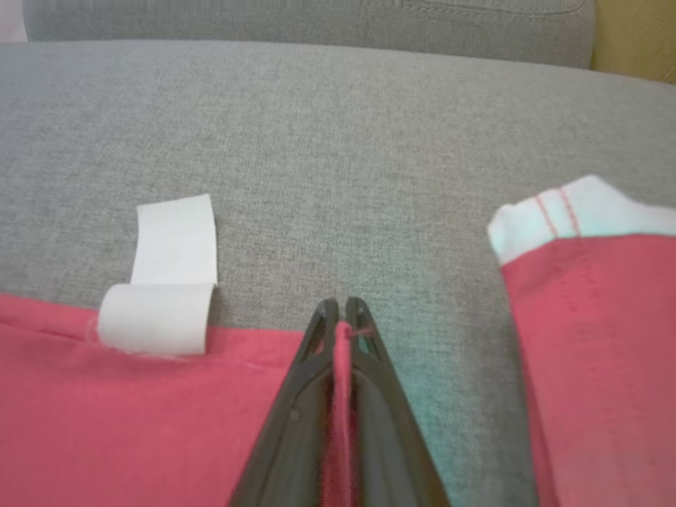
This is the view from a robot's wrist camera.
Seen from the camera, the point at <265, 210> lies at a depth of 12 cm.
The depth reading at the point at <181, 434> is 8 cm.
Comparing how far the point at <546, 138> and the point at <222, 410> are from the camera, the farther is the point at <546, 138>.
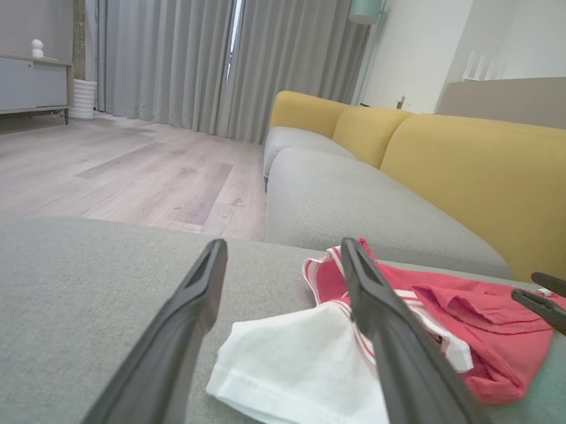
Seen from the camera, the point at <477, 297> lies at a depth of 34 cm.
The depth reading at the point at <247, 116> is 352 cm.
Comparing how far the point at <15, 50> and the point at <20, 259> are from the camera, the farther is the point at <15, 50>.
